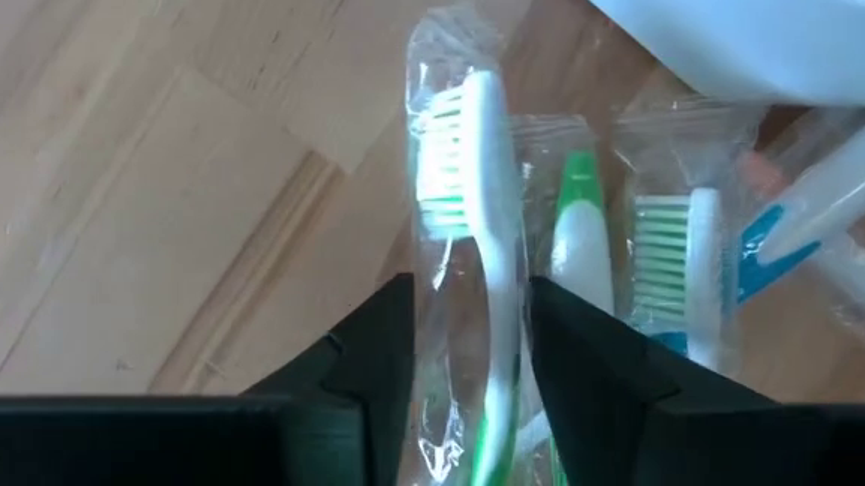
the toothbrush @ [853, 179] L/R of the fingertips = right
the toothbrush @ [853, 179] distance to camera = 10.2cm
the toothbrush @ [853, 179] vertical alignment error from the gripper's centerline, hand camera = up 2.9cm
